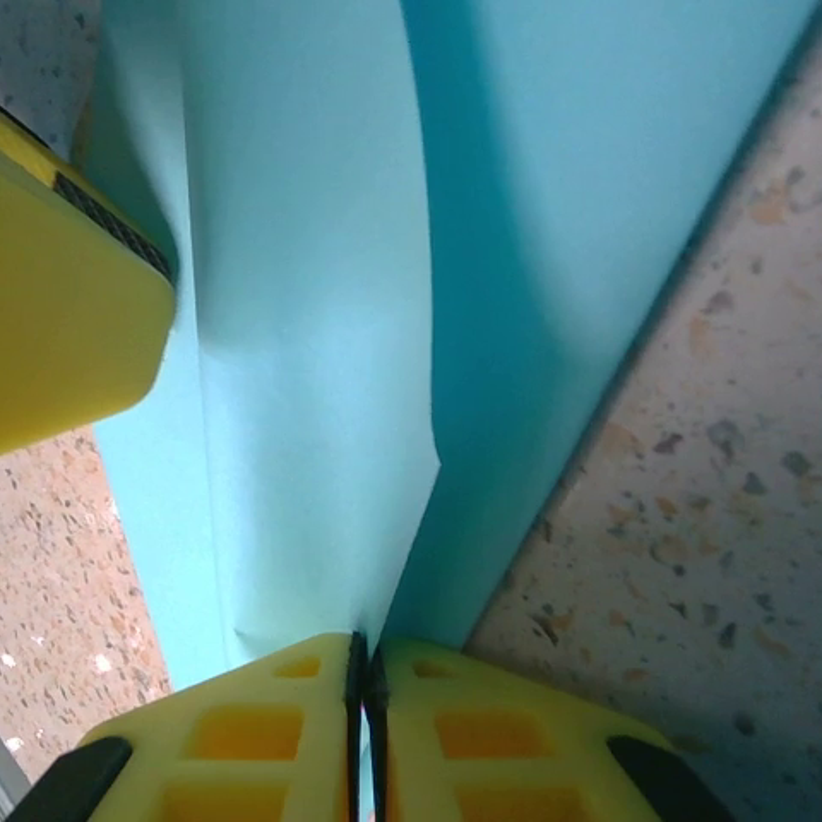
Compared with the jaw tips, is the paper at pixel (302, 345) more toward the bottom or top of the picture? top
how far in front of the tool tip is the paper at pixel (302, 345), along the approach 1.1cm
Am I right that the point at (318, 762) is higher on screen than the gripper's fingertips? no
